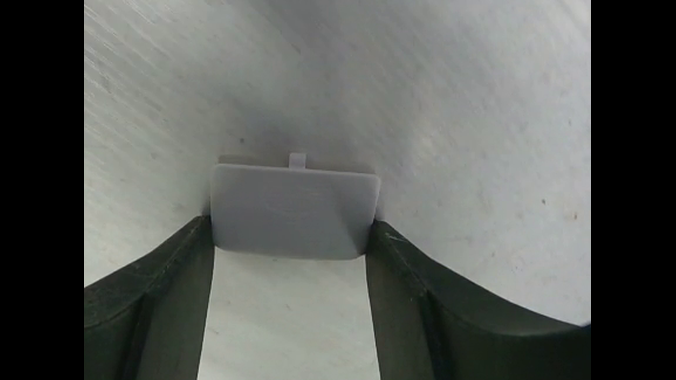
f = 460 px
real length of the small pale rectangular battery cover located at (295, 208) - 49 mm
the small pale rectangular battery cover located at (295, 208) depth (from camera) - 135 mm
